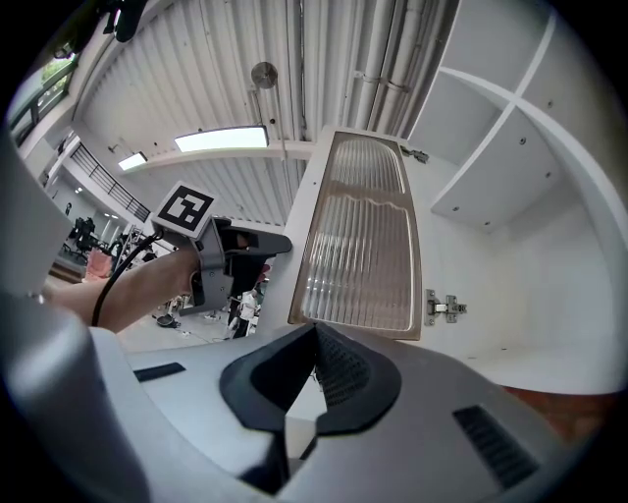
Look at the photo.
Q: please estimate depth for point (290, 134)
Tell me briefly.
A: 131.3 centimetres, roughly.
Q: please estimate depth for the door at pixel (363, 247)
Tell me briefly.
A: 25.2 centimetres, roughly.
Q: please estimate depth for point (412, 212)
Tell me briefly.
A: 28.1 centimetres, roughly.
